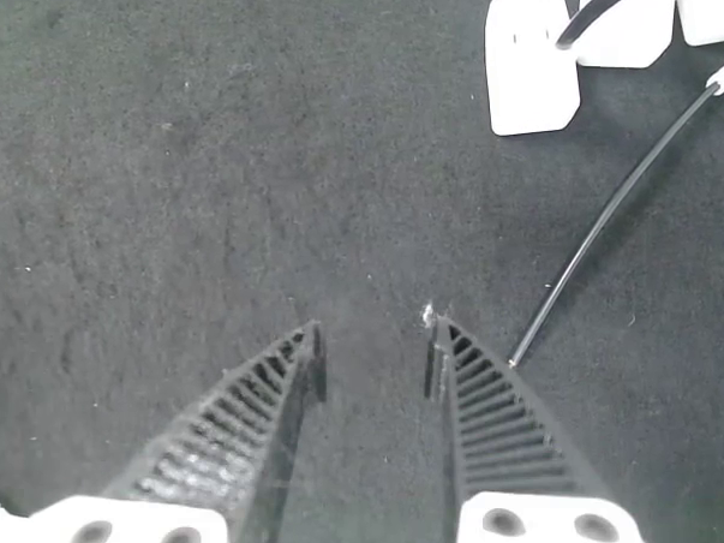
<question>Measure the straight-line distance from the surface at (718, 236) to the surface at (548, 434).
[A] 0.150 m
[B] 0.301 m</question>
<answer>A</answer>
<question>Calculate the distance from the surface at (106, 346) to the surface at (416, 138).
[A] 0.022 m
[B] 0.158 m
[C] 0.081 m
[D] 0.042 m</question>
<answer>B</answer>
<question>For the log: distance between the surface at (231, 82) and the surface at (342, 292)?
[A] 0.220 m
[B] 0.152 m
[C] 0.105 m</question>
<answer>C</answer>
